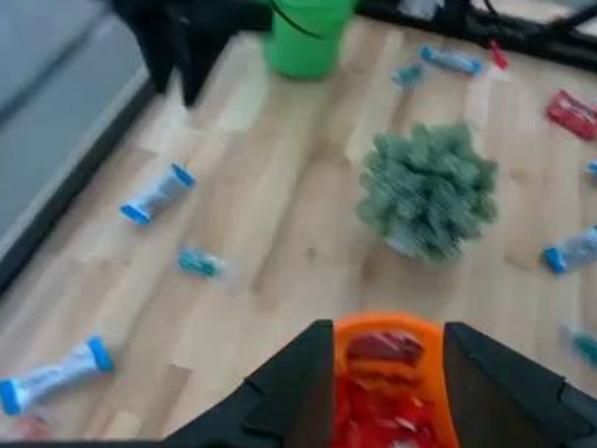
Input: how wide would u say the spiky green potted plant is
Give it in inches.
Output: Approx. 5 inches
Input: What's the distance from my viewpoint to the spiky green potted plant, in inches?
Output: Approx. 18 inches
